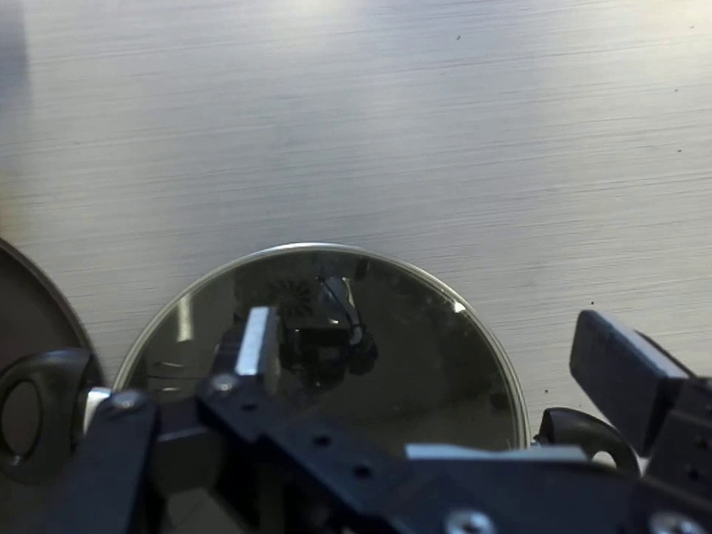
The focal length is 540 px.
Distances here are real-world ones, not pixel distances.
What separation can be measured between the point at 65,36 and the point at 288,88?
17.4cm

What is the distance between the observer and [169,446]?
10.4 cm

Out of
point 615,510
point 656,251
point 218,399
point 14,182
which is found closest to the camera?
point 615,510

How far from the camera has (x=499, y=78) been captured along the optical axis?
444 mm

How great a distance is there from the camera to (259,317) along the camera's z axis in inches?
5.77

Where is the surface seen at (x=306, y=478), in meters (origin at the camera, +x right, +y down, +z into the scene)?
(-0.008, 0.034, 0.086)

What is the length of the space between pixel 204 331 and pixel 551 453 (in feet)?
0.84

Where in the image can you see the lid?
(423,327)

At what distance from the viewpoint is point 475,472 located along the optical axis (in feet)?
0.31

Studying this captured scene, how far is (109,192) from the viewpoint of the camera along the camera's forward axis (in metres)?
0.42

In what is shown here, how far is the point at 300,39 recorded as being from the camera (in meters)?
0.43

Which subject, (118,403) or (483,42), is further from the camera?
(483,42)

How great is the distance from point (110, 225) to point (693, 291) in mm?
483

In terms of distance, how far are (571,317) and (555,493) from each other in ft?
1.33

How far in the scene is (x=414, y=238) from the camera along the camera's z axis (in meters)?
0.45

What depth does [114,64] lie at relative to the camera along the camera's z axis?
1.349 feet

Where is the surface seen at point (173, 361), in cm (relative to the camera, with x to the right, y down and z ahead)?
(-11.0, 5.7, 32.3)

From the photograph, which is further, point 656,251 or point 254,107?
point 656,251
